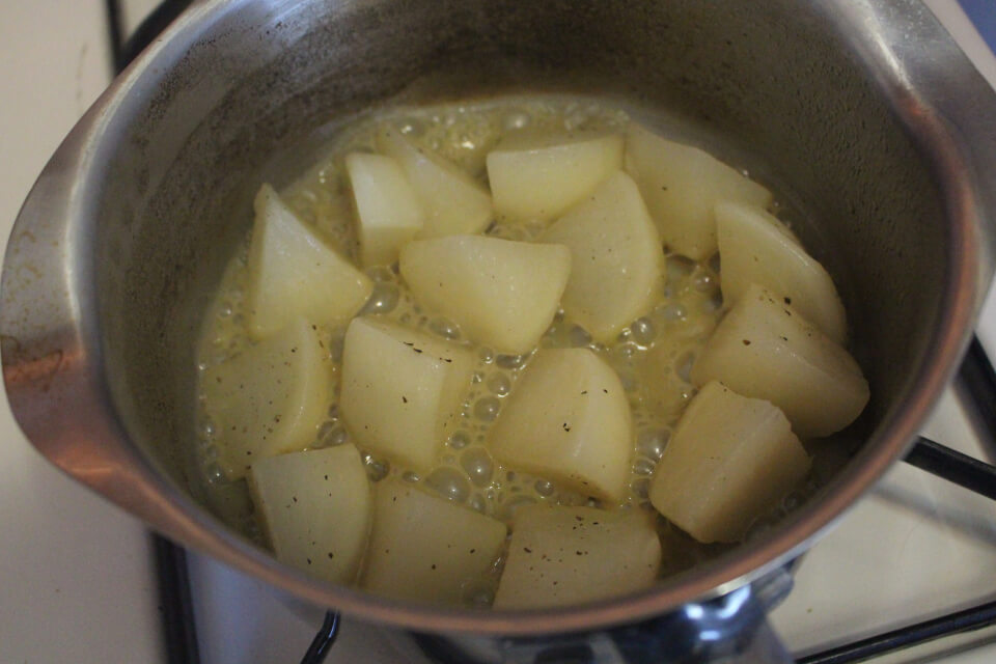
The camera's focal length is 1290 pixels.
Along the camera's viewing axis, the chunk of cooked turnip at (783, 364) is 11.2 in out.
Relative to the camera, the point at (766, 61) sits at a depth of 12.1 in.
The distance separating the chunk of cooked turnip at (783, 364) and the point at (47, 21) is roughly 8.6 in.
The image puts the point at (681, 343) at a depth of 12.3 in.
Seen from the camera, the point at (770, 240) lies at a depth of 11.8 in.
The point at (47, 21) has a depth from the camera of 13.9 in.
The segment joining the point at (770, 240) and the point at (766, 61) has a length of 1.7 in.
